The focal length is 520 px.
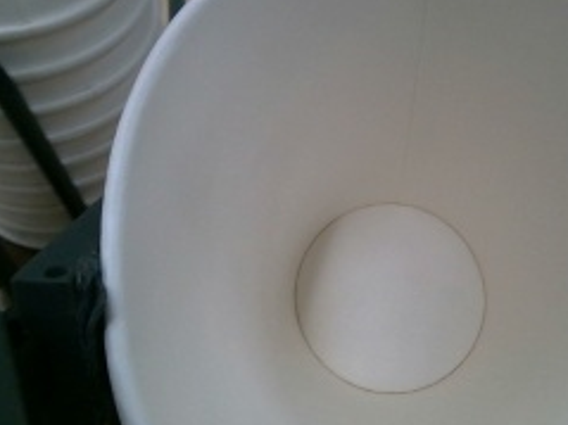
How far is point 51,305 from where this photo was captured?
6.8 cm

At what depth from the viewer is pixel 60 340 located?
0.070 metres

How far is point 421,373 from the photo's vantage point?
0.149 metres

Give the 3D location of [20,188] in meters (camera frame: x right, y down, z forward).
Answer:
(-0.090, -0.008, 0.184)

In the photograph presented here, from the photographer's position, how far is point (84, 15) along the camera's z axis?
138mm

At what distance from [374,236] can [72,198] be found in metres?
0.104

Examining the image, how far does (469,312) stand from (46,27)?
136 mm

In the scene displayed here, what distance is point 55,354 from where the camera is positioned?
0.071 metres

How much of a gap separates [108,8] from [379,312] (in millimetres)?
117

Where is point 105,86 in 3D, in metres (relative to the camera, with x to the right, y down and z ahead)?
(-0.053, -0.038, 0.160)

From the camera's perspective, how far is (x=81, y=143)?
171 mm

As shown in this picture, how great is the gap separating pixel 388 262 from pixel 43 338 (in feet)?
0.361

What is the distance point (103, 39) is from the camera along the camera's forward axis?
14.9 centimetres

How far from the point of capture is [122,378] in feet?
0.227

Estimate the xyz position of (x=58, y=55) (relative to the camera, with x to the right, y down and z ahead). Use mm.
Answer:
(-60, -42, 141)

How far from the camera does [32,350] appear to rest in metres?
0.070
